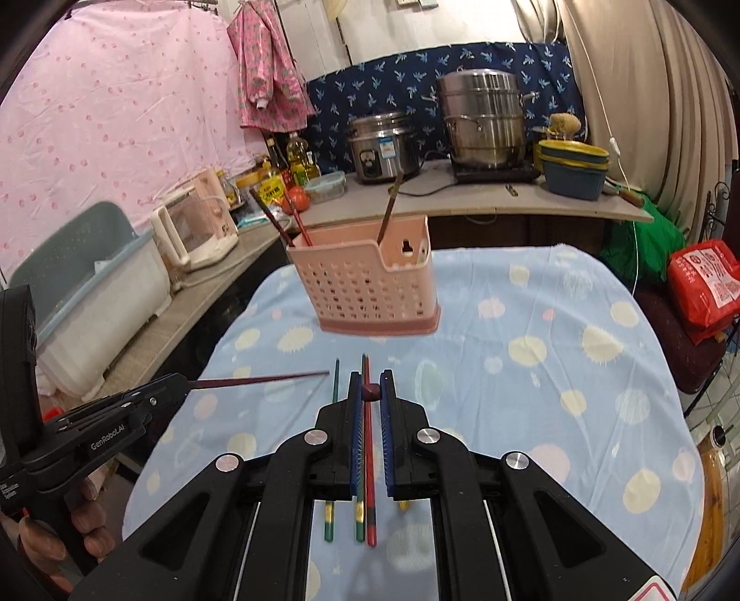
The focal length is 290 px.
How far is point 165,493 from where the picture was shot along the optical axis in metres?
0.248

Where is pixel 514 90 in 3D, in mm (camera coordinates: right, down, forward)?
(424, -654, 581)

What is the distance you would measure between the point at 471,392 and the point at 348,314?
20.3cm

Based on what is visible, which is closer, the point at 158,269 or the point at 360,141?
the point at 158,269

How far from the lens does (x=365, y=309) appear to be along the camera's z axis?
39.6 cm

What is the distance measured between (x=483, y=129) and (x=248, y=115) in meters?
0.907

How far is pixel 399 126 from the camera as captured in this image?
2.830 ft

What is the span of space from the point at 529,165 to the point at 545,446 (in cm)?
87.1

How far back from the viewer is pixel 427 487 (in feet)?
0.213

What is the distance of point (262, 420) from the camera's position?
0.335 metres

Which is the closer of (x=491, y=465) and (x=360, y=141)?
(x=491, y=465)

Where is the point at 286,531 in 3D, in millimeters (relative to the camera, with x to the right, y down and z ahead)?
(-18, 46, 44)

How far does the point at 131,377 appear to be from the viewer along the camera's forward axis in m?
0.370

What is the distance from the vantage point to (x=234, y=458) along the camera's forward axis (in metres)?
0.065

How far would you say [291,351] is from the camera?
1.413 ft

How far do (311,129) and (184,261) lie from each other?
92.8 cm

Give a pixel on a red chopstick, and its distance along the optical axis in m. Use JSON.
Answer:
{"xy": [369, 463], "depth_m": 0.263}
